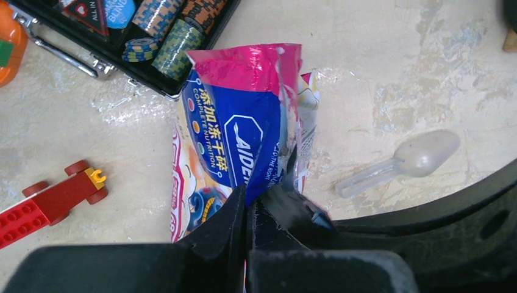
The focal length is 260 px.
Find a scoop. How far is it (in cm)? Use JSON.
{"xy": [426, 151], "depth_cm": 44.3}
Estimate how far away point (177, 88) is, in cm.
34.2
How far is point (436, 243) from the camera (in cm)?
7.1
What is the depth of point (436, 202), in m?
0.092
